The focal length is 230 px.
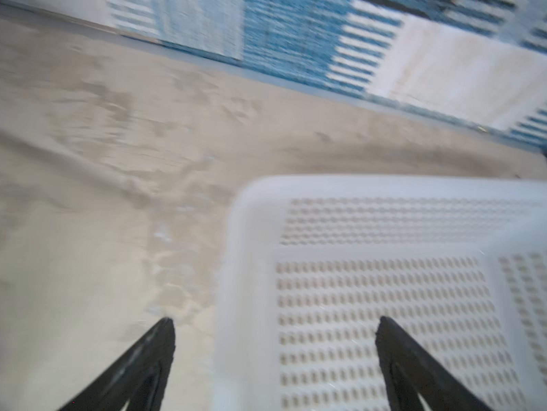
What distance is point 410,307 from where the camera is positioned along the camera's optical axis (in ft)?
0.836

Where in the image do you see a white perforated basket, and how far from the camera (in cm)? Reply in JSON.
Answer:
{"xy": [377, 188], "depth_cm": 18.4}

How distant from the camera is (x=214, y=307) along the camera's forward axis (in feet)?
0.776

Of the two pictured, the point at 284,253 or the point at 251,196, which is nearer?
the point at 251,196

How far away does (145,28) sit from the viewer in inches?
14.04

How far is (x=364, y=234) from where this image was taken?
0.771 feet

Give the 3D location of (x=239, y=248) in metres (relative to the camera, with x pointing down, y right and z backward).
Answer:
(0.027, -0.023, -0.159)

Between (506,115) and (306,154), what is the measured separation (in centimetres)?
34.2

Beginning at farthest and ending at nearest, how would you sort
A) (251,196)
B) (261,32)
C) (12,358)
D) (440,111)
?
(440,111) → (261,32) → (12,358) → (251,196)

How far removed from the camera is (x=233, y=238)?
16.0 centimetres

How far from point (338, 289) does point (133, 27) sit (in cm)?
46.2

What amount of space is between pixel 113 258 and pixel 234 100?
0.238 m

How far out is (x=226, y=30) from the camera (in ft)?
1.113

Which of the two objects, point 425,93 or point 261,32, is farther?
point 425,93

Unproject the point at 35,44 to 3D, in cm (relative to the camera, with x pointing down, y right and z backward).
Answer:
(-21.0, -33.2, -32.3)

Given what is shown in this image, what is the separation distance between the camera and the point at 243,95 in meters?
0.337

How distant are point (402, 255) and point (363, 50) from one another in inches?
10.63

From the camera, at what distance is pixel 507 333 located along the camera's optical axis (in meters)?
0.256
